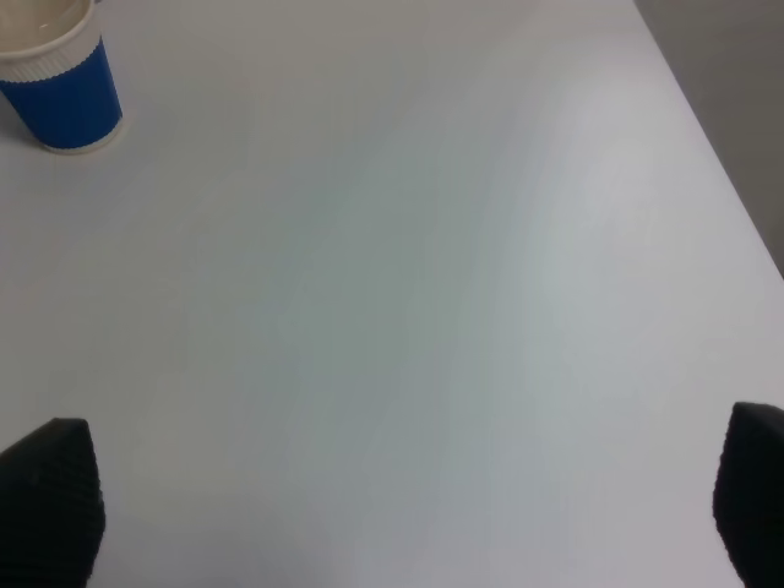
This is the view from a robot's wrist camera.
<question>How far laterally do the gripper fingers have to travel to be aligned with the blue cup at pixel x=54, y=87?</question>
<answer>0.196 metres to the left.</answer>
<question>Tell me the along-axis distance from the gripper's tips to the blue cup at pixel x=54, y=87.</question>
<answer>0.344 metres.</answer>
<question>Give the up/down error between the gripper's forward axis and the blue cup at pixel x=54, y=87, measured in the wrist camera view.</question>
<answer>0.022 metres up.</answer>
